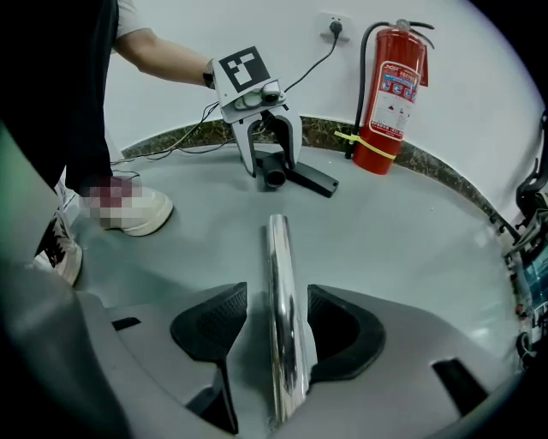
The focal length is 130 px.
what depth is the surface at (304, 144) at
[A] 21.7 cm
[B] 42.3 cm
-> [B]
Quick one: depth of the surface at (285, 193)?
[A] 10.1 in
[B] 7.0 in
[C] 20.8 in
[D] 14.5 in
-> [A]
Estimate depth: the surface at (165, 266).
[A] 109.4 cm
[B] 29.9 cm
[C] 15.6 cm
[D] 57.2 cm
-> [C]
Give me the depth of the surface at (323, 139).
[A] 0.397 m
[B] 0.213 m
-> [A]
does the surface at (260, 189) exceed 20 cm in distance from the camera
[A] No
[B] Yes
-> [B]
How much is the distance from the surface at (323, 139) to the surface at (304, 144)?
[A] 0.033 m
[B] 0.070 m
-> [B]
